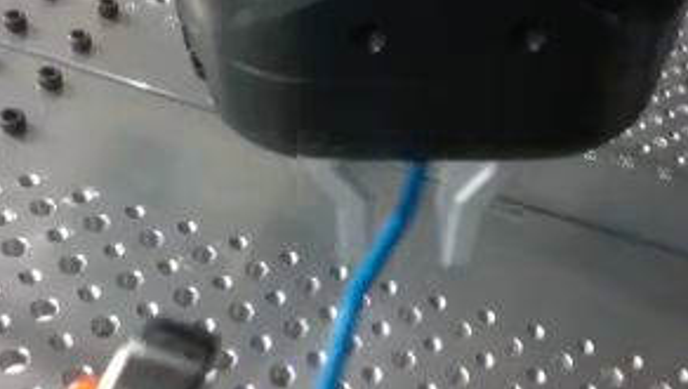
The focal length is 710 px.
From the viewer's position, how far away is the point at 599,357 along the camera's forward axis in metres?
0.275

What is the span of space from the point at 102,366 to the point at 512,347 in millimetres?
147

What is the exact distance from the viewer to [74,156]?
0.285 metres

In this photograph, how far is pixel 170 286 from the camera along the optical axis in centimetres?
25.4

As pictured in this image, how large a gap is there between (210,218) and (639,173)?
0.219 metres

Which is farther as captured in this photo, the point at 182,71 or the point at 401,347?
the point at 182,71

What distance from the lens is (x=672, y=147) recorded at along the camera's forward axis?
0.384 metres

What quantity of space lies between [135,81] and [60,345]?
0.135 metres

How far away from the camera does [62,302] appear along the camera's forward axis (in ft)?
0.787

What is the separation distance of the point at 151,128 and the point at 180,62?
0.048 metres

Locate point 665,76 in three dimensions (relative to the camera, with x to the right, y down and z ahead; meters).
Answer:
(0.194, -0.071, 0.433)

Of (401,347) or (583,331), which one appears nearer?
(401,347)

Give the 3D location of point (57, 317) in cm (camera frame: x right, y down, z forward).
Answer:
(-9.4, 4.0, 23.6)

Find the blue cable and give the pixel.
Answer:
[361, 293]

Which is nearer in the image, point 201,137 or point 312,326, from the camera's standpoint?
point 312,326

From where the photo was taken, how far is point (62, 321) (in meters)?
0.235

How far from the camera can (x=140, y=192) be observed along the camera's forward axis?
28.1cm

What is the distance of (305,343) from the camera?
9.88 inches
